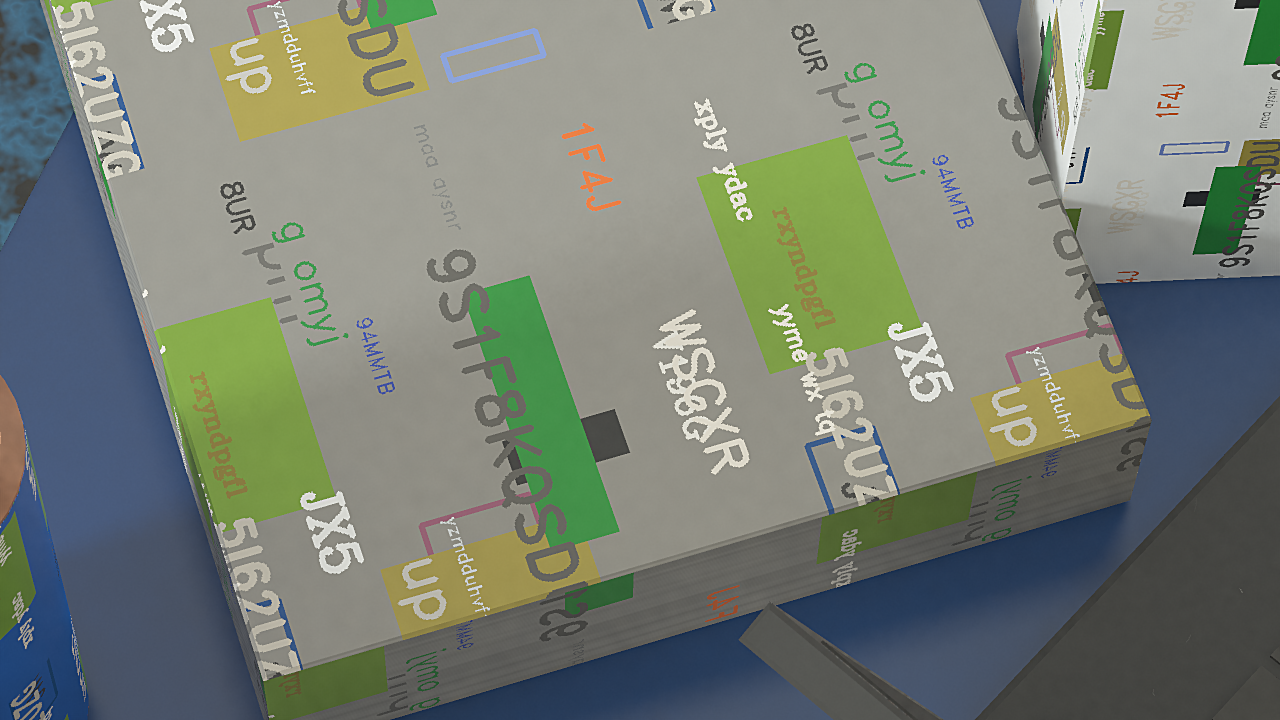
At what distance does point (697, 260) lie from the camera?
3.157ft

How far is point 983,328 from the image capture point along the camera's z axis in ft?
3.138

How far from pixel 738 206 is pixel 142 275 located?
12.4cm

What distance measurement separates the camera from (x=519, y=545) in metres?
0.934

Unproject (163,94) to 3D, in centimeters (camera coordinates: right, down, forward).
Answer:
(-10.0, -5.6, 97.7)

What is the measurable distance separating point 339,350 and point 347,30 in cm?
7.5

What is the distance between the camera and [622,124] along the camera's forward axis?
0.976 metres

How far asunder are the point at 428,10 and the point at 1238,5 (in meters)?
0.182

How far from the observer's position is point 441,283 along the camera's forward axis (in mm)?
959

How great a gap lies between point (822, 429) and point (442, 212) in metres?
0.092

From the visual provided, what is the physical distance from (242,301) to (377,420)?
0.128 ft

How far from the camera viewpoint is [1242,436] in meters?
0.982

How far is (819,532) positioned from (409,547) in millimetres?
83

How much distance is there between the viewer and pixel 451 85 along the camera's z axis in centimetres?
97.9

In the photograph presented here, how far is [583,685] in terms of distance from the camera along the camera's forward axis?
0.966 m

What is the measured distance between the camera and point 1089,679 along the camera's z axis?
955mm

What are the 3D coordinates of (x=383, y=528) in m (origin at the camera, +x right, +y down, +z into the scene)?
(-0.051, 0.034, 0.935)

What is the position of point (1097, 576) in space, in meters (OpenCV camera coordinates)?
(0.096, 0.045, 0.978)
